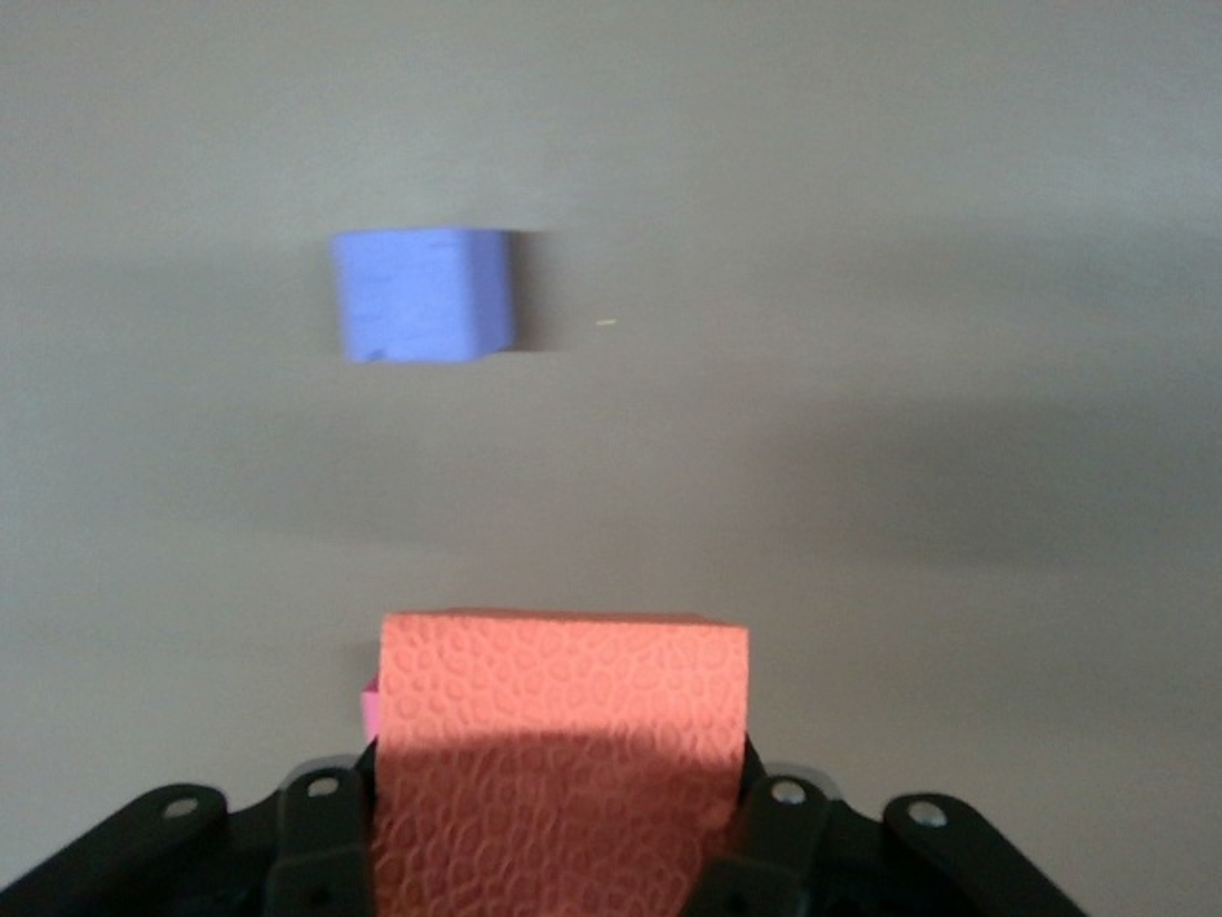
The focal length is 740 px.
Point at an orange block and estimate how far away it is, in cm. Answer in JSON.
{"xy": [562, 749], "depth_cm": 11.3}
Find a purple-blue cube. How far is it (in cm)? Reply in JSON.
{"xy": [426, 297], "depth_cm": 33.2}
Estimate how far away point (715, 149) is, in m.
0.347
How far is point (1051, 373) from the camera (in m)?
0.352
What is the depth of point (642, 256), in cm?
36.8
